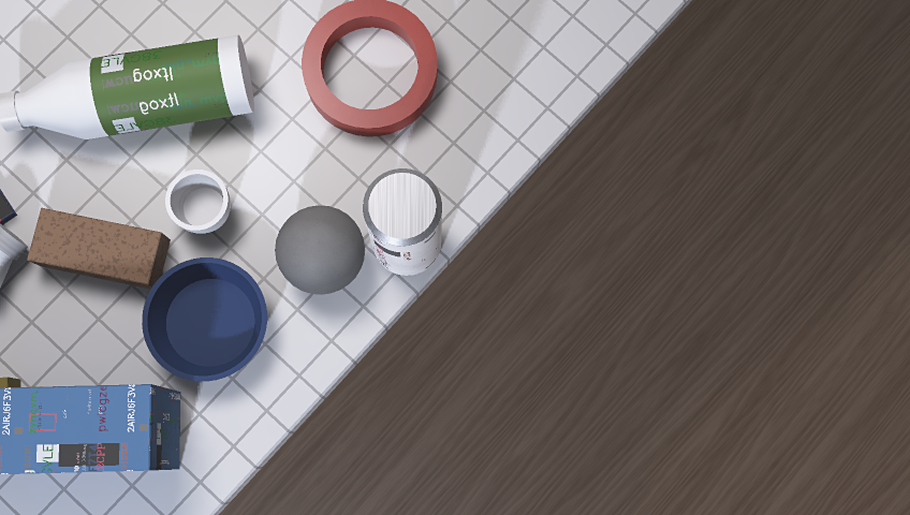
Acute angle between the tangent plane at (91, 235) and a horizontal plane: 0°
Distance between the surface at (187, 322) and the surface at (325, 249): 0.133 metres
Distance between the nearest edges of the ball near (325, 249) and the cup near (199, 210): 0.044 metres
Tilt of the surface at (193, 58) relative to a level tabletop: 16°
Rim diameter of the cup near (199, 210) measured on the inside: 0.040 metres
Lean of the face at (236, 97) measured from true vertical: 37°
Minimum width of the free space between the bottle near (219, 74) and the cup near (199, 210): 0.040 metres
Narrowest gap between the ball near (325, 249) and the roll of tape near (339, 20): 0.068 metres
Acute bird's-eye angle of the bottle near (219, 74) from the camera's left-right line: 10°
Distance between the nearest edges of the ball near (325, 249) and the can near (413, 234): 0.005 metres
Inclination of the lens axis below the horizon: 80°
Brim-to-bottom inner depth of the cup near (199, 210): 0.029 metres
